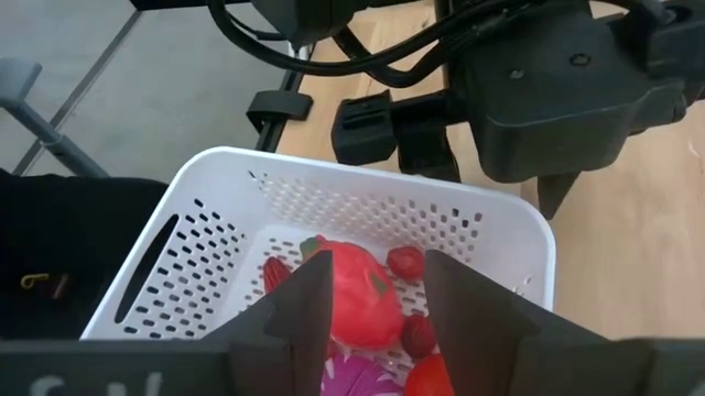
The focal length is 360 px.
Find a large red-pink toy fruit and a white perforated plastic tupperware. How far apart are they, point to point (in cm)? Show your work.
Large red-pink toy fruit: pixel (358, 294), depth ≈ 19.2 cm
White perforated plastic tupperware: pixel (221, 248), depth ≈ 24.6 cm
Offset across the image ≈ 9.5 cm
Depth offset = 24.6 - 19.2 = 5.4 cm
Distance = √(offset across the image² + depth offset²) = √(9.5² + 5.4²) = 10.9 cm
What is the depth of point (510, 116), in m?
0.119
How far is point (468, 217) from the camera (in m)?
0.188
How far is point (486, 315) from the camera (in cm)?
6.8
